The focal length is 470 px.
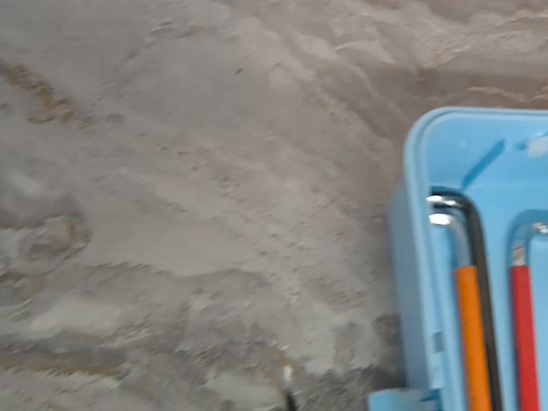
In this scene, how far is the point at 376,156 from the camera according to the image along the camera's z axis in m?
0.269

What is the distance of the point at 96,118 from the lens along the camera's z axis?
0.897ft

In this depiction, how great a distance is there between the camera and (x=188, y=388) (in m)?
0.233

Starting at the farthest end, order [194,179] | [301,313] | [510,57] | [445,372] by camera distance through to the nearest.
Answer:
[510,57] > [194,179] > [301,313] > [445,372]

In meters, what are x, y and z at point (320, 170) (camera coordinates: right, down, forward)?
(0.027, -0.018, 0.266)

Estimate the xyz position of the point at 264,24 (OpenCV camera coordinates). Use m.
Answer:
(-0.003, -0.098, 0.293)

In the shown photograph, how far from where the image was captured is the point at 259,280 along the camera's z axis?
24.8 cm

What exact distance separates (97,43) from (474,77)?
0.216m

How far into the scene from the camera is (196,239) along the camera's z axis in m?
0.254

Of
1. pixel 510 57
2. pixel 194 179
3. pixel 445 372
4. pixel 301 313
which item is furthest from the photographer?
pixel 510 57

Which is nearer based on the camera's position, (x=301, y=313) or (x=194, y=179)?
(x=301, y=313)

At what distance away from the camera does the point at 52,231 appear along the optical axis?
0.256 m

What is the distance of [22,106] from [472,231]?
0.236m

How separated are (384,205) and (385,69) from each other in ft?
0.271

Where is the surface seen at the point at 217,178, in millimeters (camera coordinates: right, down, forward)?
(-26, -13, 264)

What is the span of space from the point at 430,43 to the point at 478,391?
0.200 meters

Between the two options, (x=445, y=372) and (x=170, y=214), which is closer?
(x=445, y=372)

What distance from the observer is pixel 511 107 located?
0.921ft

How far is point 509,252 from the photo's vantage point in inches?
9.71

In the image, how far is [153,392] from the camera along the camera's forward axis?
233 mm

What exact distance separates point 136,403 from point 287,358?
67 millimetres

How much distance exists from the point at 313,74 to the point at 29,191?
5.95 inches

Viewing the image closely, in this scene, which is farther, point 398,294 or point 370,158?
point 370,158
